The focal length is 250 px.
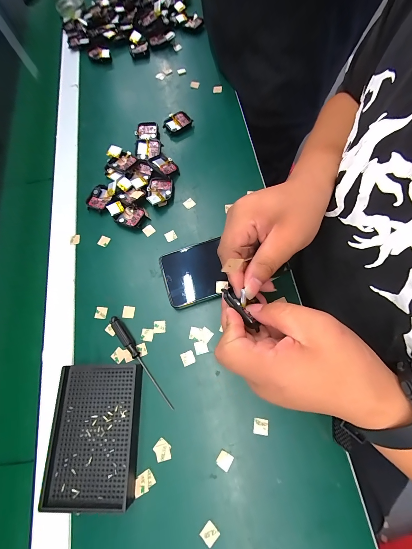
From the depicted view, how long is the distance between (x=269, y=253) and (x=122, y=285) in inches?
8.54

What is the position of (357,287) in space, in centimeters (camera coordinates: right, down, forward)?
(15.5, 1.4, 25.3)

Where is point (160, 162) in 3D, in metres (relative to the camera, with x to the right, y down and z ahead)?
(-0.072, -0.179, 0.397)

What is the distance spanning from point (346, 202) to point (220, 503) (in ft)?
1.083

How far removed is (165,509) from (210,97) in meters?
0.615

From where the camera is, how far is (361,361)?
17.1 cm

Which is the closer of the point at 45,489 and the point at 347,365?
the point at 347,365

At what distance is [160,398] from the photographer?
0.292 meters

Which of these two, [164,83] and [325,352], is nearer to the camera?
[325,352]

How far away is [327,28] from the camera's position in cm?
36.5

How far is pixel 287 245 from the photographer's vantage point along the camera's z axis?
0.727ft

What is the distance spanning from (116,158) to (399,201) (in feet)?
1.258

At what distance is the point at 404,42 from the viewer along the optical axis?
19.1 cm

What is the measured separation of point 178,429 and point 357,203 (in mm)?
300

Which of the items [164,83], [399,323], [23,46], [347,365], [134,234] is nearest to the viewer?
[347,365]

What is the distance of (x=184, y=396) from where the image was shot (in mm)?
291

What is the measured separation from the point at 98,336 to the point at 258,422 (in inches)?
8.70

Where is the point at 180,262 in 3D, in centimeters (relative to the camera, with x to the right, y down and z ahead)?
(-3.5, -1.6, 33.6)

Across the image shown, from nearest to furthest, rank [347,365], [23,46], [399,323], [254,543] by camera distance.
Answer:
[347,365], [399,323], [254,543], [23,46]

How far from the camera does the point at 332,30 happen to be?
14.55 inches

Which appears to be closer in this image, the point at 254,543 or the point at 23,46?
the point at 254,543

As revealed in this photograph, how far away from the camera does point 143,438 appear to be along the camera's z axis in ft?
0.923

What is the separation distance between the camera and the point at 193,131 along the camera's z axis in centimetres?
43.4
